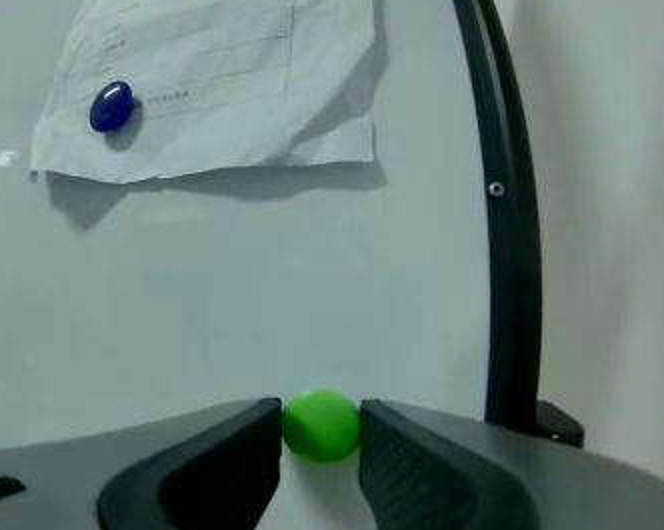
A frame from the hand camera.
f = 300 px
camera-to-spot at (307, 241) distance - 11.4 centimetres
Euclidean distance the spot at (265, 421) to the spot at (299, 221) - 7.4 centimetres
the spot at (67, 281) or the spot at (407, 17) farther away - The spot at (67, 281)
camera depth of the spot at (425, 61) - 10.9 centimetres
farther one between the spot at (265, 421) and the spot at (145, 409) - The spot at (145, 409)
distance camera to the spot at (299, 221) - 11.4 centimetres
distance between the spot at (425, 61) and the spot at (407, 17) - 2.6 centimetres
